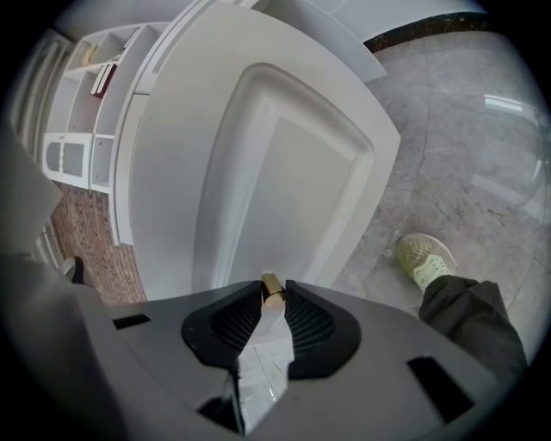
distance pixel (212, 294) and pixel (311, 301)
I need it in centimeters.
Approximately 6.4 centimetres.
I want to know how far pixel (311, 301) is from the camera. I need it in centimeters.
Approximately 7.2 centimetres.
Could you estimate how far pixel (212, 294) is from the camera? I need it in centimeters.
Approximately 7.5 centimetres.
